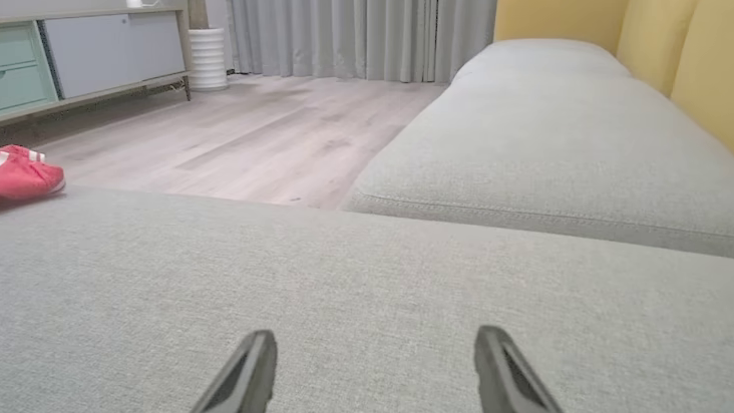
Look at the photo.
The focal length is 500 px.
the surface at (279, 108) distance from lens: 2.93 m
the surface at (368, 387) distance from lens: 0.22 m
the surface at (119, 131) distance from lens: 2.47 m
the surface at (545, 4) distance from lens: 2.64 m
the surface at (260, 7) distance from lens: 4.06 m
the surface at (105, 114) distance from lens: 2.84 m
